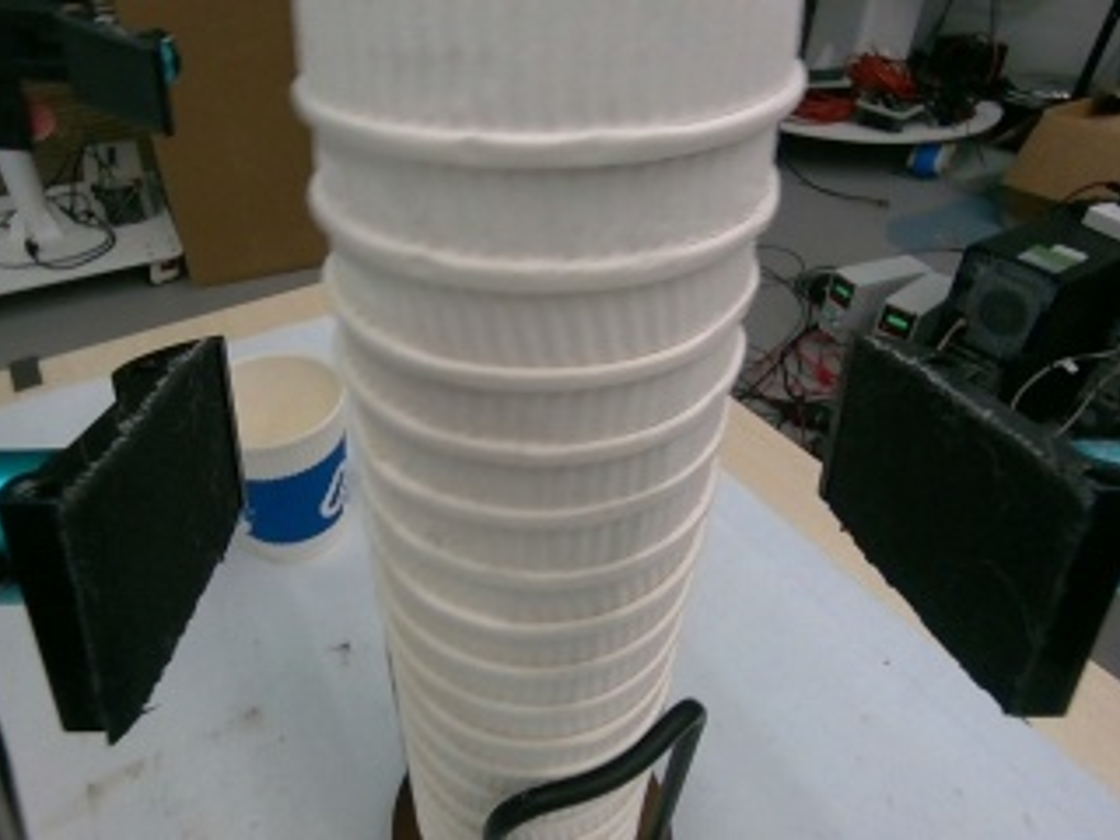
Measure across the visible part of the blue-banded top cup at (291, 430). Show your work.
Real size: about 10.8 cm
Edges: (285, 354), (303, 557)
Size in the image = sqrt((303 - 285)^2 + (557 - 354)^2) = 204 px
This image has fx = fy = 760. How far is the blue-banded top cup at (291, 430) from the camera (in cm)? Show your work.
Depth = focal length * real size / size in the image = 760 * 10.8 / 204 = 40.2 cm
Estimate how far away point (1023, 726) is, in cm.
32.8
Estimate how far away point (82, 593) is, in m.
0.067
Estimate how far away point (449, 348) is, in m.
0.111
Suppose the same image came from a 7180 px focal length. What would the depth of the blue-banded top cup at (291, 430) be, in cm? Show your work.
Depth = focal length * real size / size in the image = 7180 * 10.8 / 204 = 380.1 cm
